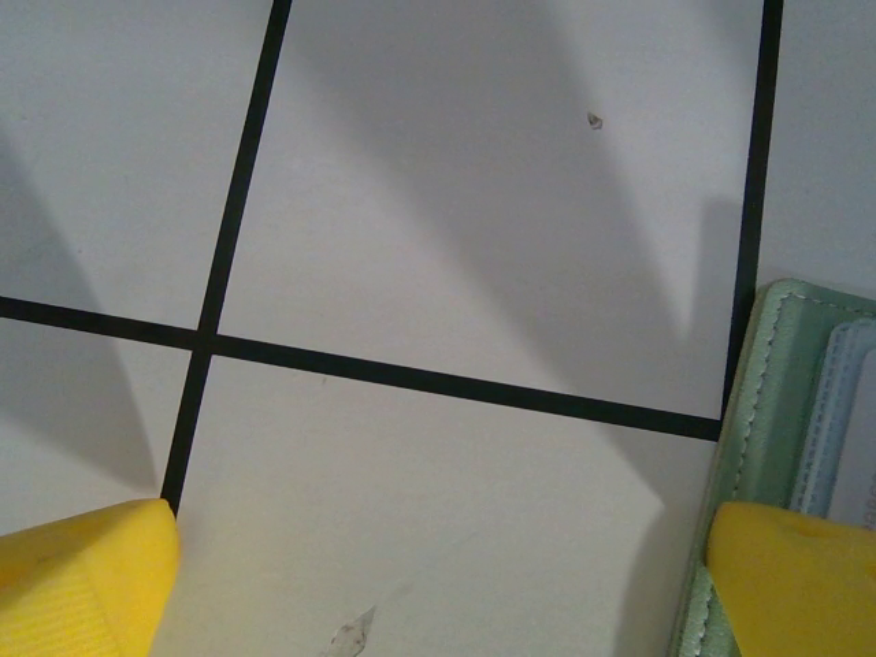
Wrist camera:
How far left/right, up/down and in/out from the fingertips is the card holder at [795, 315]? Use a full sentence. For the jaws to reach the card holder at [795, 315], they need to travel 0.066 m to the right, 0.030 m up and 0.023 m forward.
